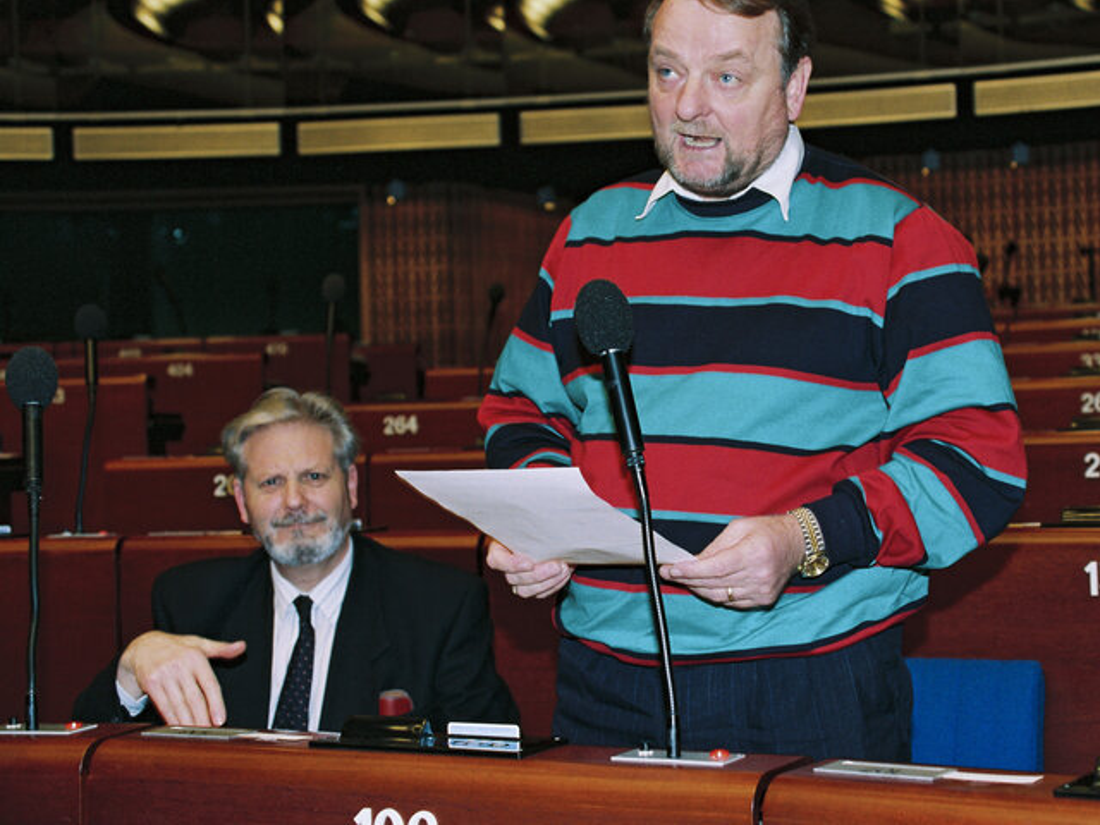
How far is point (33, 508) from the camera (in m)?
1.76
